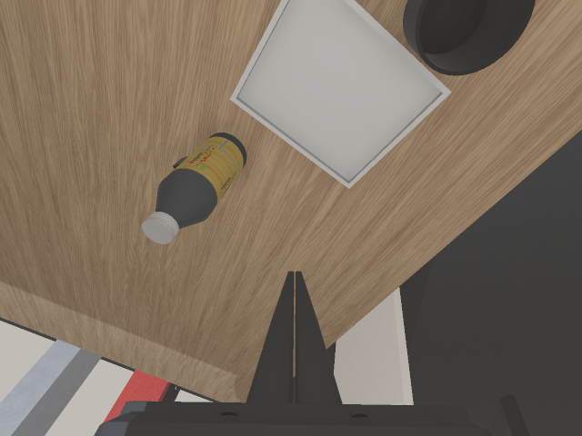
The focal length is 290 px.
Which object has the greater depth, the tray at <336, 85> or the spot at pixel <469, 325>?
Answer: the spot at pixel <469, 325>
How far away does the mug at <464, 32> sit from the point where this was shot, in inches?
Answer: 10.6 in
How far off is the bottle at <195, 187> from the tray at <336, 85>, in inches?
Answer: 7.5 in
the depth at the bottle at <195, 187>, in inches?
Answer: 11.5 in
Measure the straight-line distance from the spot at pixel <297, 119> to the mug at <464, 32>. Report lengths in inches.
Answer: 7.2 in
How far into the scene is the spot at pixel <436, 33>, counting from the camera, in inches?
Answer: 10.8 in
